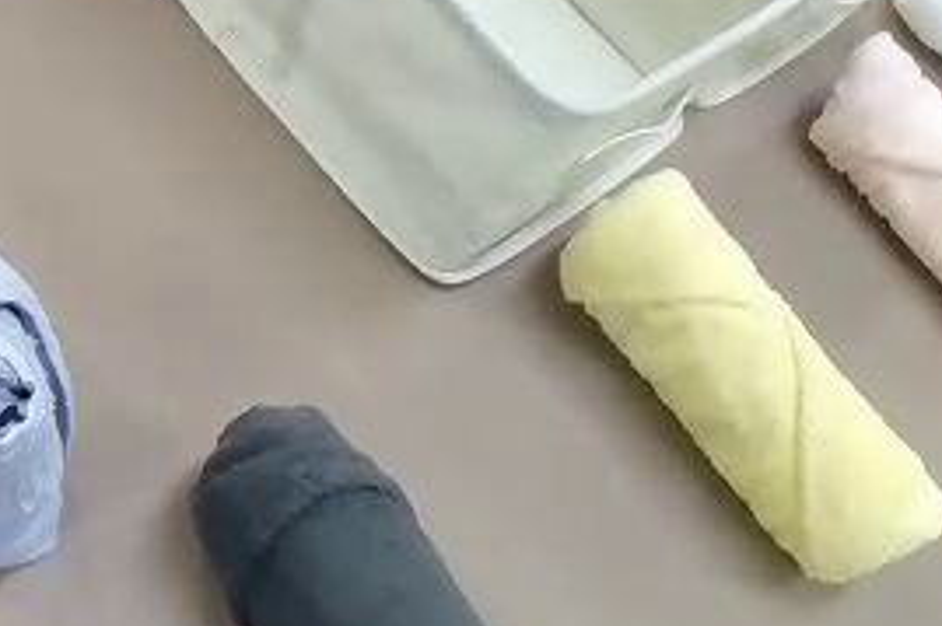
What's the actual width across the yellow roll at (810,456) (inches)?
Roughly 2.9in
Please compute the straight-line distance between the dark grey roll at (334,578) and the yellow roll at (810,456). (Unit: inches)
Roughly 9.5in
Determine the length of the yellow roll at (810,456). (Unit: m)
Roughly 0.213m
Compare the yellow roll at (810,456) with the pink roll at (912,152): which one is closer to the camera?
The yellow roll
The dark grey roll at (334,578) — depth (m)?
Roughly 0.443m
